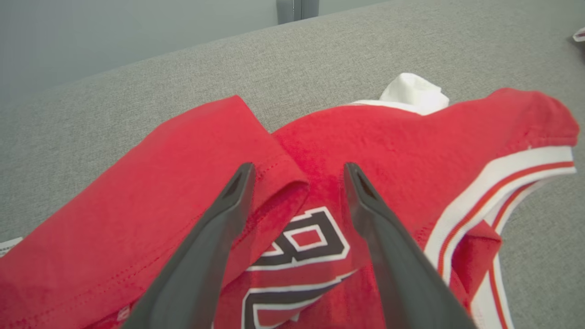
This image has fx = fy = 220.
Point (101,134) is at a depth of 0.196 m.
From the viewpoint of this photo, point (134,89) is 0.226 m away.
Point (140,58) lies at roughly 0.505 m from the camera.
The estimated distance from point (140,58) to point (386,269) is 0.637 m.
